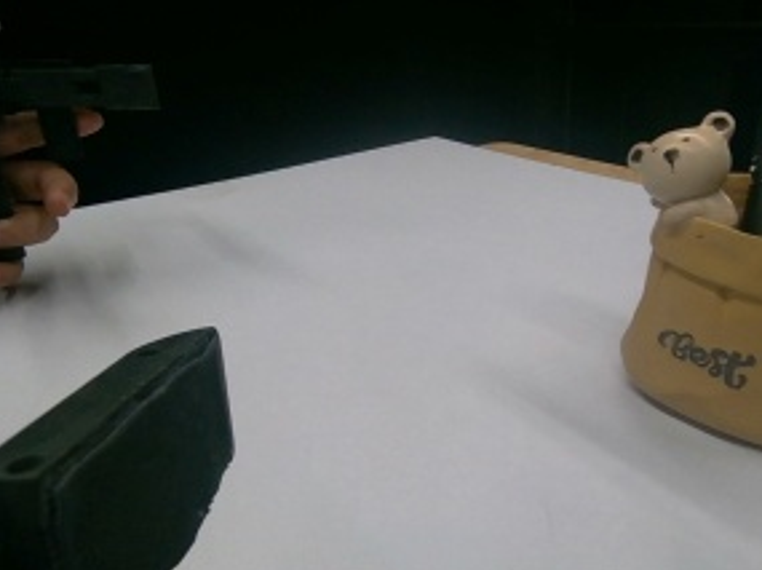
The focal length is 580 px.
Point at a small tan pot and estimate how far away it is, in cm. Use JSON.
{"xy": [744, 290], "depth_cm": 17.8}
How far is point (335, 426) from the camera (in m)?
0.23
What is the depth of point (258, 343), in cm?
28.2
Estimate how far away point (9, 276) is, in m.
0.34
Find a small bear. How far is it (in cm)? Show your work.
Position in the image: (683, 164)
Edges: (680, 130), (689, 218)
Apparent size = √((689 - 680)² + (218 - 130)²) = 88 px
True size ≈ 2.8 cm
Distance = focal length · true size / apparent size = 580 · 2.8 / 88 = 18.5 cm
